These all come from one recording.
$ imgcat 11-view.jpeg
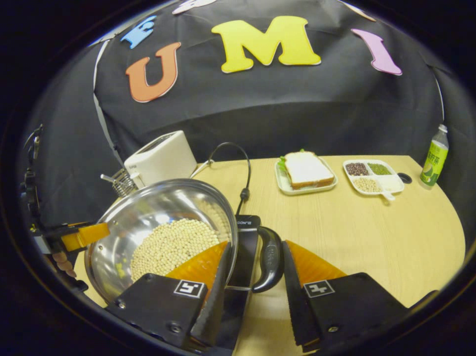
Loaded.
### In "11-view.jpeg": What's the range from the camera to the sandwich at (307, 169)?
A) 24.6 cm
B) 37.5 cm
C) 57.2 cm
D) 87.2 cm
B)

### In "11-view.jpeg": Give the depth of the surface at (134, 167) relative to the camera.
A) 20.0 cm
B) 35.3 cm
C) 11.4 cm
B)

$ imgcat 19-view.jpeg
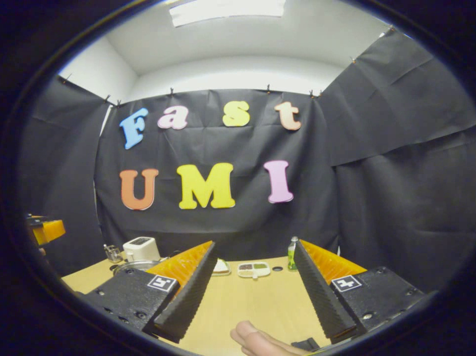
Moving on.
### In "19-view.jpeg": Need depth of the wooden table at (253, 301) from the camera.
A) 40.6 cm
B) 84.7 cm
A)

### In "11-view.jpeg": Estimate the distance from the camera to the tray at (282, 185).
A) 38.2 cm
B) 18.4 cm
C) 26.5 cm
A)

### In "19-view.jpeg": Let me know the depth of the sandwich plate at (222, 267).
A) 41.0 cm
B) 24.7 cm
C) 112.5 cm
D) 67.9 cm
D)

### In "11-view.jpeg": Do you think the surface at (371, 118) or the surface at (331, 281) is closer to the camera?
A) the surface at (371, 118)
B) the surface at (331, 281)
B)

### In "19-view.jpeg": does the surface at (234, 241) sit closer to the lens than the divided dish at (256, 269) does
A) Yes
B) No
B)

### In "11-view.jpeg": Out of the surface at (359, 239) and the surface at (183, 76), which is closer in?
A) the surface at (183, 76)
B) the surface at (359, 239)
B)

